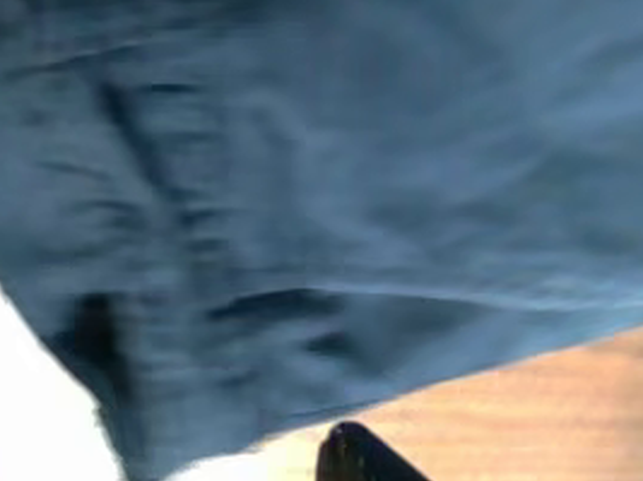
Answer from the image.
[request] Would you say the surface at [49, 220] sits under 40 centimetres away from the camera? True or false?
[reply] true
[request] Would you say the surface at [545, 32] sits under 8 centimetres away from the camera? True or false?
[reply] false
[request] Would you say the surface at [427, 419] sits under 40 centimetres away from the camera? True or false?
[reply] true
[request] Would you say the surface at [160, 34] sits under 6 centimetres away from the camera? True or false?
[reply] false
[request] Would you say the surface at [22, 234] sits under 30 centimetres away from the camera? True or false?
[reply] true
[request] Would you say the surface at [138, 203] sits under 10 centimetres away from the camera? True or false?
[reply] false
